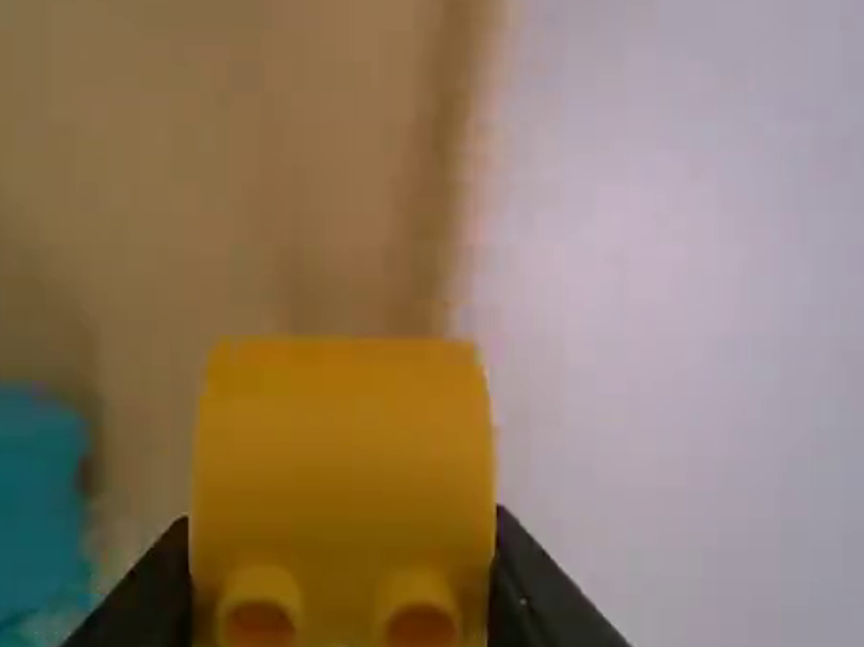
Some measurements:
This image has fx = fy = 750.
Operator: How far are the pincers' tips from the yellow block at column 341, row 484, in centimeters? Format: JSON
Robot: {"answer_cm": 2.4}
